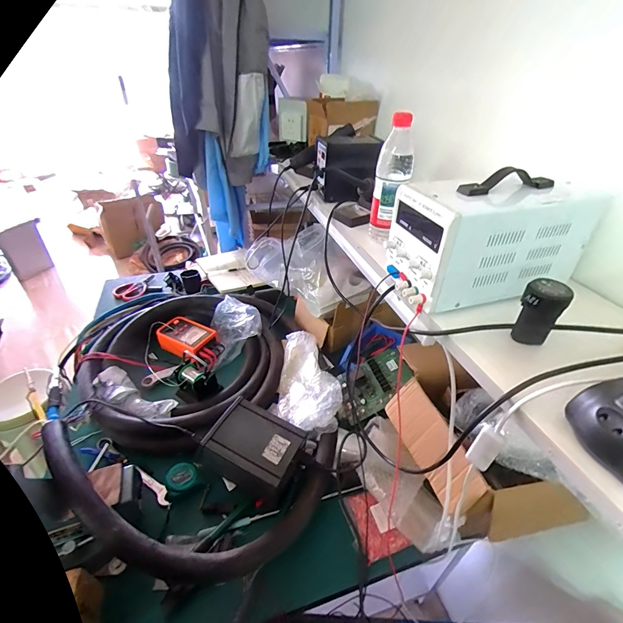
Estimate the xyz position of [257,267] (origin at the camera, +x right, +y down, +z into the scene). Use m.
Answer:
(-0.174, -0.140, 1.091)

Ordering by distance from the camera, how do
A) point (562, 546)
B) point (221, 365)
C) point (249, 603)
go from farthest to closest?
point (221, 365) → point (562, 546) → point (249, 603)

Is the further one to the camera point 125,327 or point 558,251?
point 125,327

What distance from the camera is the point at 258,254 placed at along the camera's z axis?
1010 mm

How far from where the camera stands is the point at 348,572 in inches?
23.58

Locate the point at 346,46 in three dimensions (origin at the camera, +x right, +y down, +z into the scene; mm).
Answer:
(140, -1062, 1365)

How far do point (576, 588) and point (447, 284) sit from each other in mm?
719

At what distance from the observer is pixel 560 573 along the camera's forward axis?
71.4 cm

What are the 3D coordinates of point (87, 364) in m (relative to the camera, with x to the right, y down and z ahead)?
(-0.619, 0.146, 0.940)

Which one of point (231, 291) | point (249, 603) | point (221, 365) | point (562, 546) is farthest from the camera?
point (231, 291)

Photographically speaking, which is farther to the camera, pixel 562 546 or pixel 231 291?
pixel 231 291

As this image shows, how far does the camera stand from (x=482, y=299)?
1.626 feet

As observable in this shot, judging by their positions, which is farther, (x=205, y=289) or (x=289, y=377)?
(x=205, y=289)

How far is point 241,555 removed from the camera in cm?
54.3

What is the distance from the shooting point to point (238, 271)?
4.351 feet

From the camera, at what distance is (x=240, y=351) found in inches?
40.51

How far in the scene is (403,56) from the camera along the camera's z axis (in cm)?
104.4

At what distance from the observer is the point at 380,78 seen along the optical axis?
110.7 cm

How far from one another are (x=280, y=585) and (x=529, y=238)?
66.1cm

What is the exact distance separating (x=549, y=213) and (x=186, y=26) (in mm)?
1160

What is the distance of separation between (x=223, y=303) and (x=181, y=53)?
0.829 m

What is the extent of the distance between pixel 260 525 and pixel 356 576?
0.194m

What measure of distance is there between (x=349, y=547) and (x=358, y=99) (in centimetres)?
121.3
